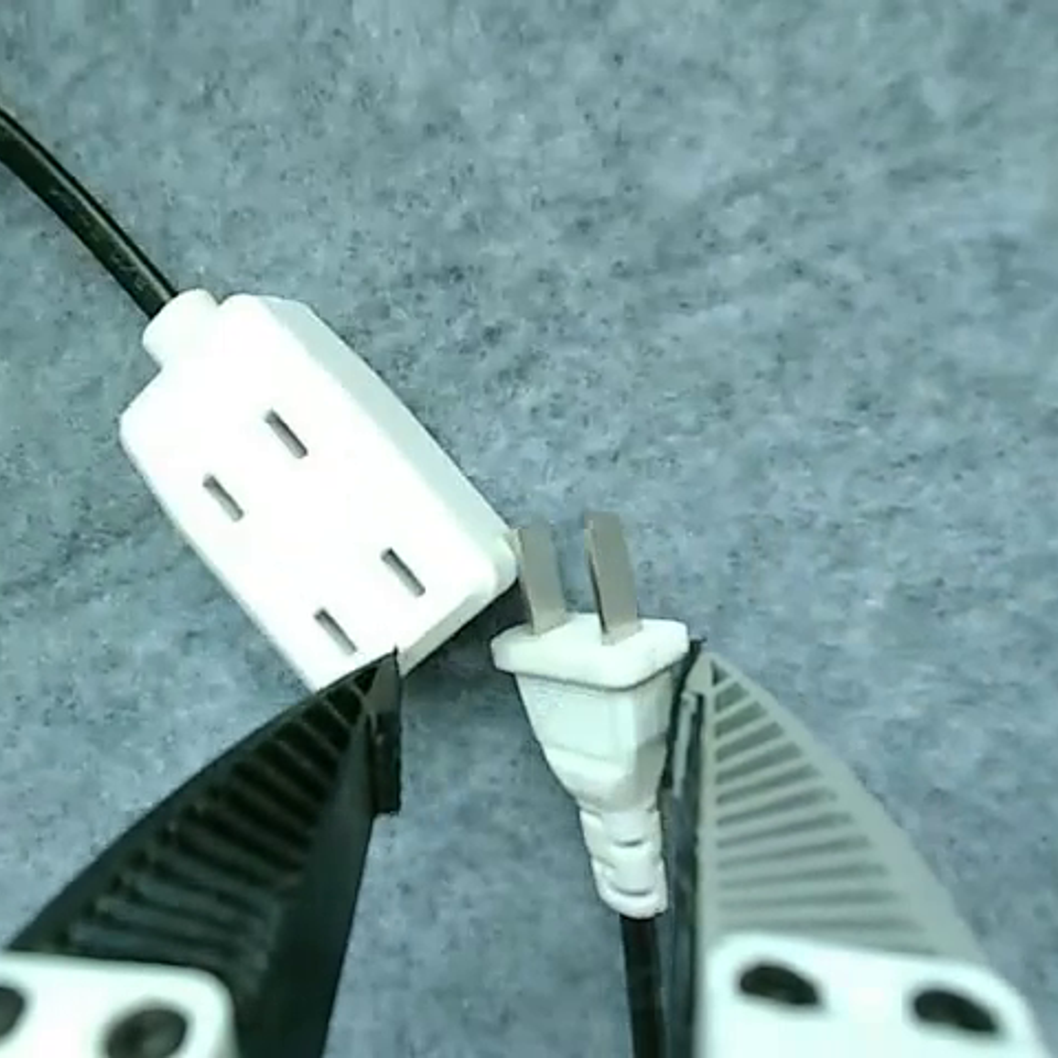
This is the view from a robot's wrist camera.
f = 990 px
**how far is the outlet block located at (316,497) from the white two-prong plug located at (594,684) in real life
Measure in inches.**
1.6

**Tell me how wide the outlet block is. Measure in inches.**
1.3

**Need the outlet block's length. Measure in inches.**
2.2

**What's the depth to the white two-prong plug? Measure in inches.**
4.6

